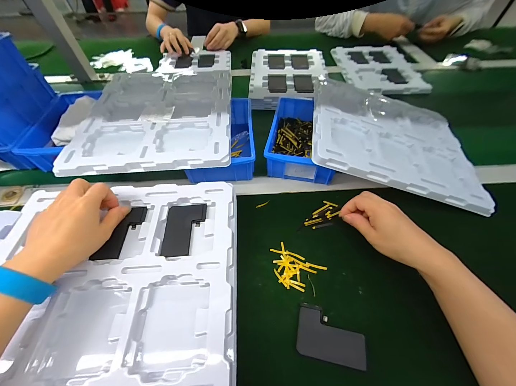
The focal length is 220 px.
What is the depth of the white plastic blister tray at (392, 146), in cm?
45.0
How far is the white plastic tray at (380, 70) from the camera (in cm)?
73.2
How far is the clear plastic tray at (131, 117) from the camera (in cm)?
44.7
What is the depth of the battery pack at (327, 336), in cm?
26.8
